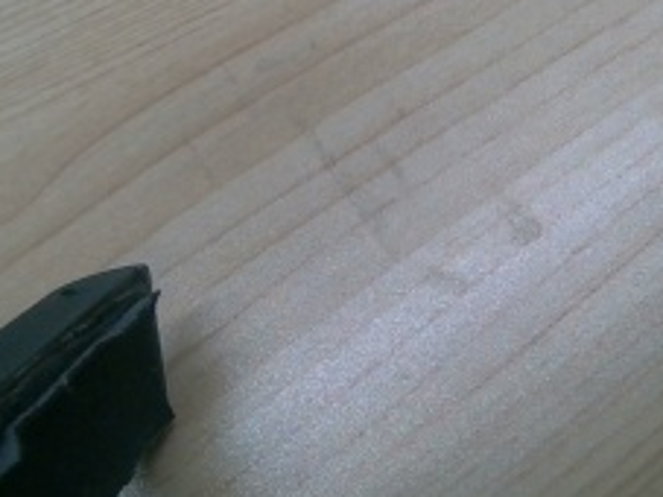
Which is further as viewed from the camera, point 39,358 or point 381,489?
point 381,489

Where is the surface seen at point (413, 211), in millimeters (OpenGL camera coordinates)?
(14, 6, -109)

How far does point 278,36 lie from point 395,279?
2.19 inches

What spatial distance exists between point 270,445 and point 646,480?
57mm

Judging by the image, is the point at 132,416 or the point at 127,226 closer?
the point at 132,416

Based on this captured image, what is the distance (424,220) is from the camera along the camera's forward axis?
0.356ft

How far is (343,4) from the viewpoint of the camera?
12.8cm

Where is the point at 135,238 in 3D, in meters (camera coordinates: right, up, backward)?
(-0.033, 0.002, -0.114)

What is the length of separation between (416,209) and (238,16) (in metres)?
0.056

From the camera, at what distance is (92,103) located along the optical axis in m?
0.126

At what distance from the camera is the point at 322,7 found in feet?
0.422

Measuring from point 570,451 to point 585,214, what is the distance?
0.040m

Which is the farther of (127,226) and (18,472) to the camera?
(127,226)

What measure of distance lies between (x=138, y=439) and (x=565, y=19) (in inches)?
4.19

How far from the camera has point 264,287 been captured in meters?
0.107

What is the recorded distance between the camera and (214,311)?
0.351 feet

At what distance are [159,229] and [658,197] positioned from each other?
8.7 centimetres

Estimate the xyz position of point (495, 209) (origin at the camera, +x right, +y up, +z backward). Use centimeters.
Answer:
(2.9, 0.7, -10.8)

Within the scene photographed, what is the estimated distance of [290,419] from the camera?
0.099 meters

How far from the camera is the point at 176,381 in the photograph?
103mm

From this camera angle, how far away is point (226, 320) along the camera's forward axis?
0.106 m

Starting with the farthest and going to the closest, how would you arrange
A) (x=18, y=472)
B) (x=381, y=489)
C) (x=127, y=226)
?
(x=127, y=226) → (x=381, y=489) → (x=18, y=472)

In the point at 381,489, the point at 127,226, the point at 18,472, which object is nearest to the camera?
the point at 18,472
